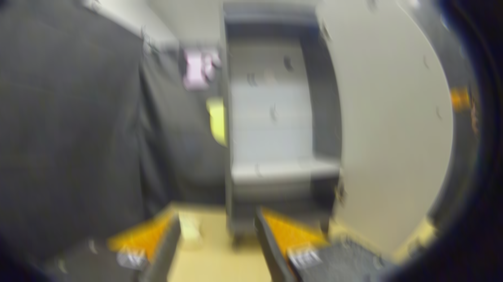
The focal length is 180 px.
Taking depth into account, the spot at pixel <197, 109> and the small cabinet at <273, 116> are 26in apart.
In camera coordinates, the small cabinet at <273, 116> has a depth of 31in.
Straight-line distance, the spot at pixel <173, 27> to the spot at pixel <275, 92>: 116in.
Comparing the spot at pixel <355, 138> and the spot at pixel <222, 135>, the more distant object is the spot at pixel <222, 135>.
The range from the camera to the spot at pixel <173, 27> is 91in.
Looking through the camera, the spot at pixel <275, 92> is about 31in away.
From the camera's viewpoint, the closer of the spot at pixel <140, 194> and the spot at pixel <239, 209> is the spot at pixel <239, 209>.
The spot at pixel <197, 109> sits 47in from the camera.
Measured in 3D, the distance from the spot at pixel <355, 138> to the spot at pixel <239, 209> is 20in.
